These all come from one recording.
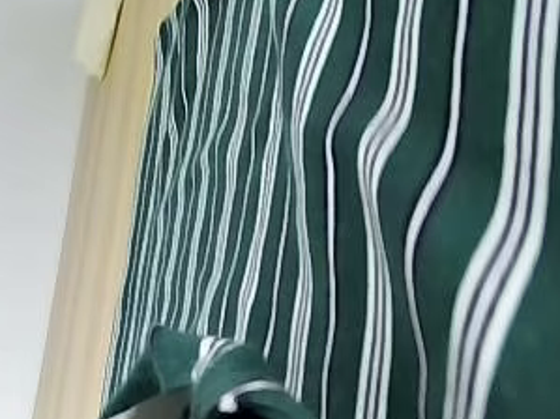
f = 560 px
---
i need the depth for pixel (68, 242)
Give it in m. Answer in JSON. {"value_m": 0.693}
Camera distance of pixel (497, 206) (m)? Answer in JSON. {"value_m": 0.131}
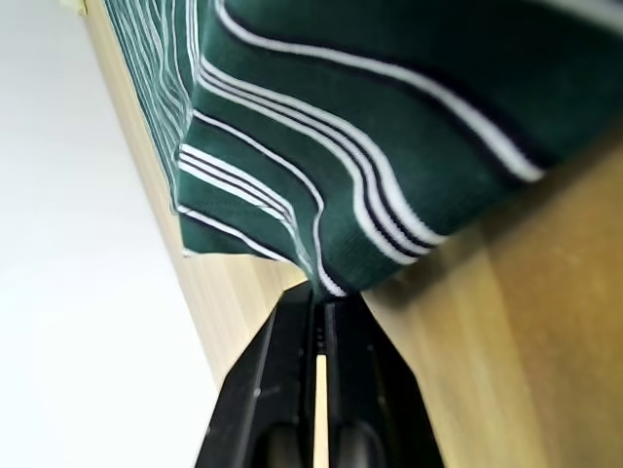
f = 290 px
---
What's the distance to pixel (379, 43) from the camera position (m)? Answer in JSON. {"value_m": 0.054}
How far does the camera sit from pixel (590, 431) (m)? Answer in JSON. {"value_m": 0.063}
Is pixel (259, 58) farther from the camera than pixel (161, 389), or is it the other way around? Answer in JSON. {"value": "pixel (161, 389)"}
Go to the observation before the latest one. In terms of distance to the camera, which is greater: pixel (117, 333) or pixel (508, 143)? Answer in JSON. {"value": "pixel (117, 333)"}
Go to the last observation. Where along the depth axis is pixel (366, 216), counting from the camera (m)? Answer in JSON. {"value_m": 0.066}
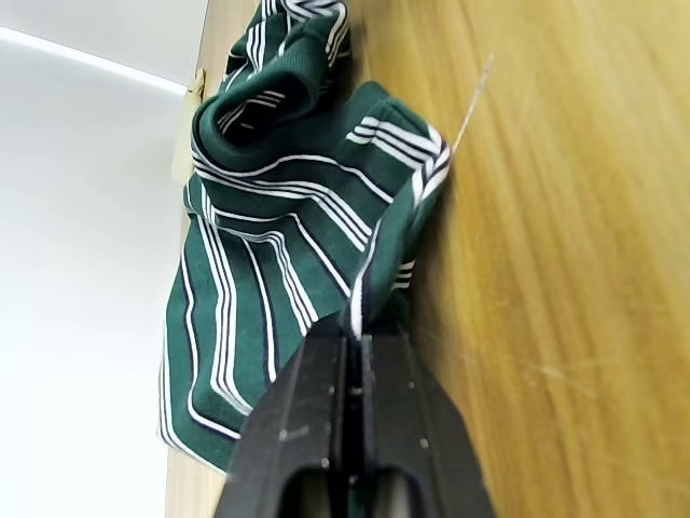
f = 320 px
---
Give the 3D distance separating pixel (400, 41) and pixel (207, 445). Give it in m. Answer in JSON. {"value_m": 0.187}
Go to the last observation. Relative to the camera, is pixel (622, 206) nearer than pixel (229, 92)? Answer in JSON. {"value": true}
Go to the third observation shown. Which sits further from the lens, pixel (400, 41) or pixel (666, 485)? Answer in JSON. {"value": "pixel (400, 41)"}
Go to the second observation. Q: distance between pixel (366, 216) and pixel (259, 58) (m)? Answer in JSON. {"value_m": 0.046}
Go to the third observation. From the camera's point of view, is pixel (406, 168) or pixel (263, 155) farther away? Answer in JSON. {"value": "pixel (263, 155)"}
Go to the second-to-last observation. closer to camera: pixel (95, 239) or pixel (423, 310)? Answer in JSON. {"value": "pixel (423, 310)"}
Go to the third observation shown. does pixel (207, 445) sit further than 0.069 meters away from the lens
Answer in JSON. {"value": true}
